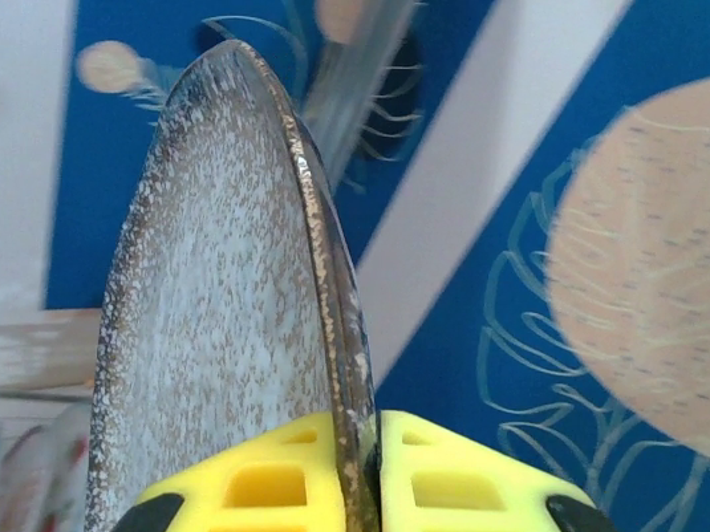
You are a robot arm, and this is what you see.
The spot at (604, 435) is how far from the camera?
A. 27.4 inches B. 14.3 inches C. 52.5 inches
B. 14.3 inches
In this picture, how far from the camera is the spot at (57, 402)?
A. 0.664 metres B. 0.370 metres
A. 0.664 metres
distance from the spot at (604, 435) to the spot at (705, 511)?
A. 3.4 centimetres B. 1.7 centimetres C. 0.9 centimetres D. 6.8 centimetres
D. 6.8 centimetres
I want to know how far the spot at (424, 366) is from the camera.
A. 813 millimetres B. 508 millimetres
B. 508 millimetres
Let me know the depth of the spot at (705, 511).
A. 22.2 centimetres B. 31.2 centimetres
B. 31.2 centimetres
